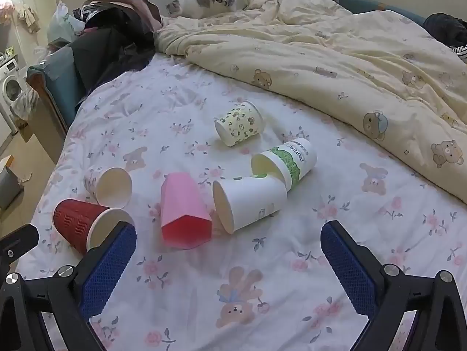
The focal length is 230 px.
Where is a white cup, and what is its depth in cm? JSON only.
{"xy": [244, 200], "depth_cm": 25.7}
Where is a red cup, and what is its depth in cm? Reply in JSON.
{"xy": [83, 223], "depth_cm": 22.6}
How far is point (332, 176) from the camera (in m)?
0.326
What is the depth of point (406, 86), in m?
0.406
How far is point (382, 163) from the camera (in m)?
0.322
